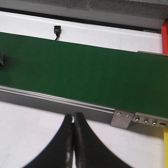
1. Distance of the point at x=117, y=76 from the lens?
Approximately 13.6 inches
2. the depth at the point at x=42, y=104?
Approximately 13.8 inches
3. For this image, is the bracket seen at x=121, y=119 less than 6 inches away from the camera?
No
